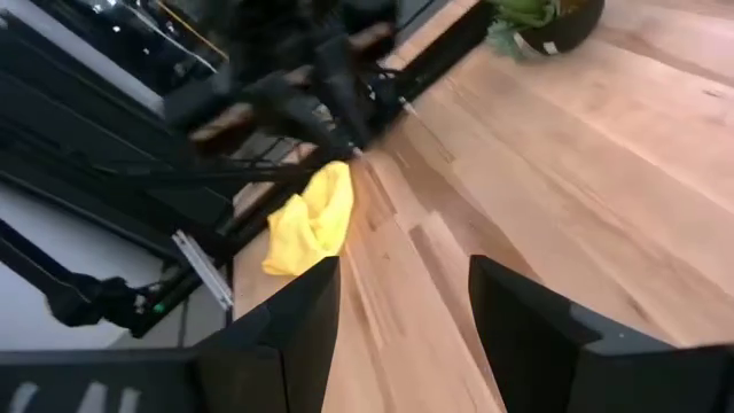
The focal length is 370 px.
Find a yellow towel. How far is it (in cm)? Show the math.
Location: (310, 224)
Edge pixels: (265, 271), (352, 190)
Apparent span = √((352 - 265)² + (271 - 190)²) = 119 px
Real span ≈ 18.2 cm
Distance from the camera = focal length · real span / apparent span = 370 · 18.2 / 119 = 56.6 cm
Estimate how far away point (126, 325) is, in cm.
71.1
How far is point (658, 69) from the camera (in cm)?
36.3
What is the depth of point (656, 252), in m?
0.282
